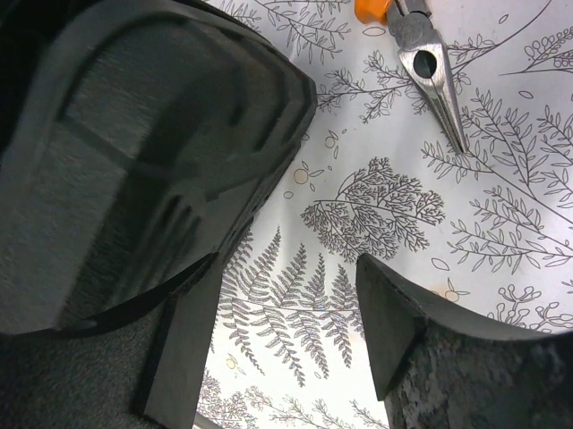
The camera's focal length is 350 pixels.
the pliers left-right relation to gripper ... right
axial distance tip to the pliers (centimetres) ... 7.4
